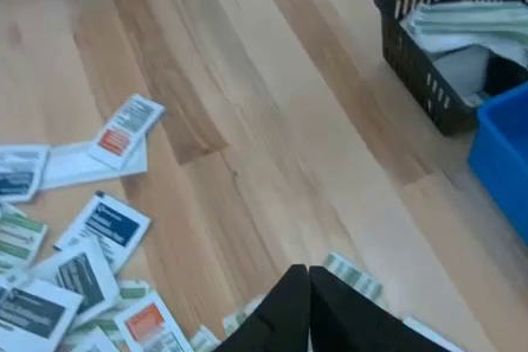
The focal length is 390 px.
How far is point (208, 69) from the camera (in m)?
0.316
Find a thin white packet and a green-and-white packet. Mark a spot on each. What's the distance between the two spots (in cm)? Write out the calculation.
Thin white packet: pixel (8, 176), depth ≈ 28.7 cm
Green-and-white packet: pixel (8, 253), depth ≈ 26.3 cm
Offset in the image plane ≈ 5.8 cm
Depth offset = 28.7 - 26.3 = 2.4 cm
Distance = sqrt(offset in the image plane^2 + depth offset^2) = sqrt(5.8^2 + 2.4^2) = 6.3 cm
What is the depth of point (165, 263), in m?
0.258
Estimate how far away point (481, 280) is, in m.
0.243
